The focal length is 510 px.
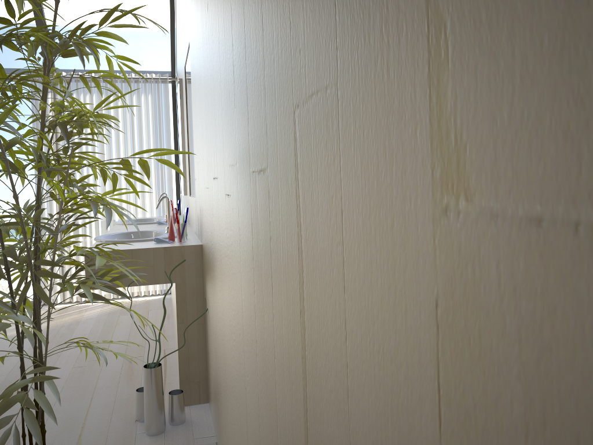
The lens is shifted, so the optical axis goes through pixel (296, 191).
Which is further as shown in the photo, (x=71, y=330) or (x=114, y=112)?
(x=114, y=112)

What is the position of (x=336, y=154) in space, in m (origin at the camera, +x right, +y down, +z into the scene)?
(0.04, -0.04, 0.53)

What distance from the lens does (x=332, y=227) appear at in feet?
1.82

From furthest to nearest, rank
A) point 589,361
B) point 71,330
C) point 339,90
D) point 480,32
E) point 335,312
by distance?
point 71,330, point 335,312, point 339,90, point 480,32, point 589,361

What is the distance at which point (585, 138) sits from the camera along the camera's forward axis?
0.22 meters

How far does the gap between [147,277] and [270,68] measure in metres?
1.82

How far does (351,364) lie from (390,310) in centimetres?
12

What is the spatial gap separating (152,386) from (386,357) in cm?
201

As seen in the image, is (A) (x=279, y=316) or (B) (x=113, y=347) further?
(B) (x=113, y=347)

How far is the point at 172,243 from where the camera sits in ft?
8.44

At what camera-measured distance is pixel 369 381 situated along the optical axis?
1.54 feet

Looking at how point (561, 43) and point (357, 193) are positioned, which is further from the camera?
point (357, 193)

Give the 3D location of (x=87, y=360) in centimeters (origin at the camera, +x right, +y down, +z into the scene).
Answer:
(-129, 104, 317)

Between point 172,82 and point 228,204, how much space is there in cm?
381

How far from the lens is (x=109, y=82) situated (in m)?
1.43

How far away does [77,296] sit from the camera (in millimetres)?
4686

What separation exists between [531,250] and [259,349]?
855 millimetres

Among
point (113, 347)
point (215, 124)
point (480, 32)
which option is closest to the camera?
point (480, 32)

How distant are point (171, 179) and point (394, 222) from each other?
15.1 ft

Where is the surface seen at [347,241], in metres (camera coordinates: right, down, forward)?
(0.05, 0.05, 0.51)

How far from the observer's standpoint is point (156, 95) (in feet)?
15.9

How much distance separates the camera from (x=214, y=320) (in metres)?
2.00

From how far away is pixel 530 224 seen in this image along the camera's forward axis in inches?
10.0
